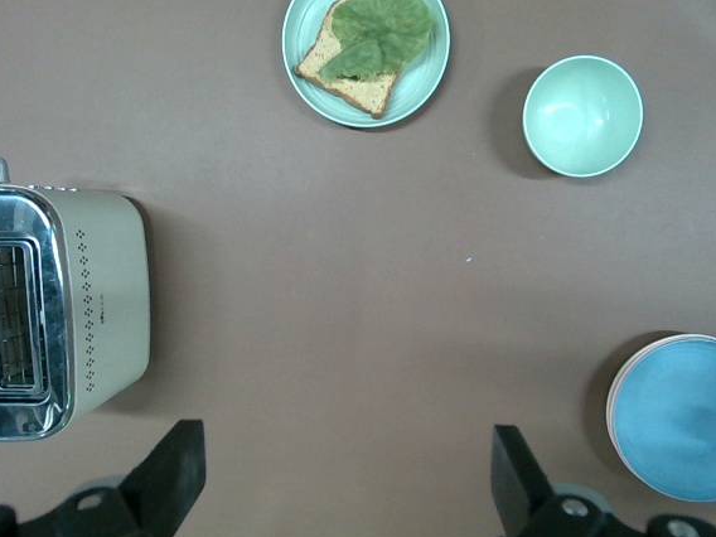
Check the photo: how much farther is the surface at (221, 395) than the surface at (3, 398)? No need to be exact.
16 centimeters.
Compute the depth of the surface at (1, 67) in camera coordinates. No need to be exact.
63 centimeters.
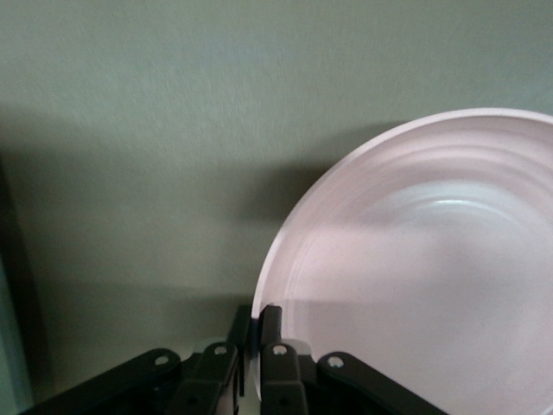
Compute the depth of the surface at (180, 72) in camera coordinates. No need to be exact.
16 centimeters.
